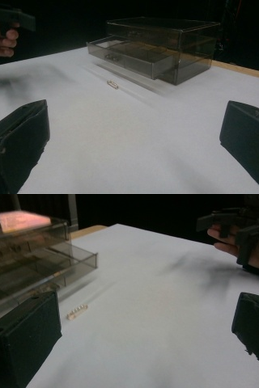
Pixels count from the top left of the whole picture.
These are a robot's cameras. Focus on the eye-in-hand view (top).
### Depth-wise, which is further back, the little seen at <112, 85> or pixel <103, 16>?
pixel <103, 16>

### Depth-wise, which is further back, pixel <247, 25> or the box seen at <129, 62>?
pixel <247, 25>

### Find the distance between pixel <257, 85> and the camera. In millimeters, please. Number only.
354

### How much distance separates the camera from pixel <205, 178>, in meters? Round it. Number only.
0.18

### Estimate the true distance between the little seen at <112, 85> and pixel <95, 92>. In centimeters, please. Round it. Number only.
4

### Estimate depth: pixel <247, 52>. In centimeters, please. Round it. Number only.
208

